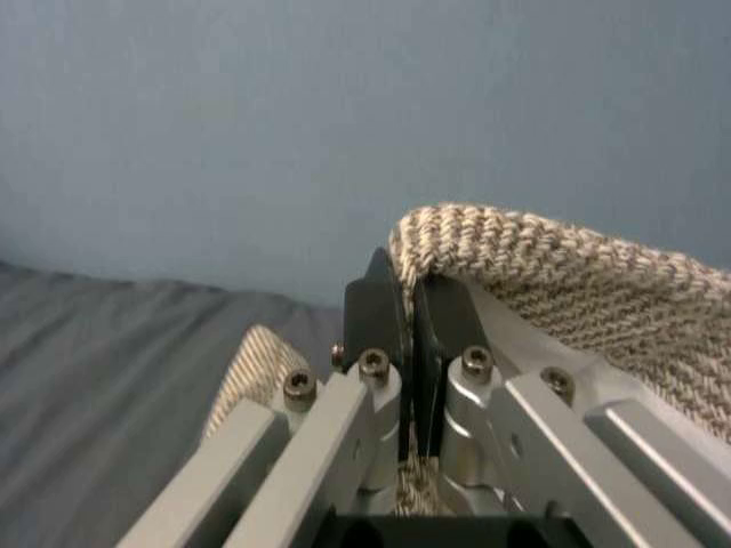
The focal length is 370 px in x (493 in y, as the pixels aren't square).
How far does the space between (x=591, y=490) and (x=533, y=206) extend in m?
0.435

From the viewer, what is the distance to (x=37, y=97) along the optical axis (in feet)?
1.665

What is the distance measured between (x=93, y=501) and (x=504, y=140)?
1.609ft

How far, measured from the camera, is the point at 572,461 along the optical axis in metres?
0.060

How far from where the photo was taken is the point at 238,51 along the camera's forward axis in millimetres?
438

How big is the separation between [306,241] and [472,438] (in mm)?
450

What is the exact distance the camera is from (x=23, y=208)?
58.7 centimetres

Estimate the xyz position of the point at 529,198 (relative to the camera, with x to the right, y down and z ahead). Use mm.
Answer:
(202, -69, 444)

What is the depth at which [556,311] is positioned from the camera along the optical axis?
0.396ft

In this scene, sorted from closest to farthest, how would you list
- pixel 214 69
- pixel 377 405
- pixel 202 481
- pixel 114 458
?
pixel 202 481, pixel 377 405, pixel 114 458, pixel 214 69

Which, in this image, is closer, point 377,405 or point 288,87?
point 377,405

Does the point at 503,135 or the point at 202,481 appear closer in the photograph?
the point at 202,481

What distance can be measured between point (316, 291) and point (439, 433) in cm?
46.1

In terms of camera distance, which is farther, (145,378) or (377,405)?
(145,378)

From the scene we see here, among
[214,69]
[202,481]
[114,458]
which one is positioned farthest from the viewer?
[214,69]

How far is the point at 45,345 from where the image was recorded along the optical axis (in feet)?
1.528

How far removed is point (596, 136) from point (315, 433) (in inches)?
17.77

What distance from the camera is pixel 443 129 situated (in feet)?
1.415

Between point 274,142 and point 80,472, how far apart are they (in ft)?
1.084

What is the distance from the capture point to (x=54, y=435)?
1.211 ft

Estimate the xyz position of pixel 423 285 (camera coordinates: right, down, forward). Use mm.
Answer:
(19, 2, 112)

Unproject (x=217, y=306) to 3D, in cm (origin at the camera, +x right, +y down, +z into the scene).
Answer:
(-20.5, 3.3, 53.1)

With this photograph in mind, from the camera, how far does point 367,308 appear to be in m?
0.107
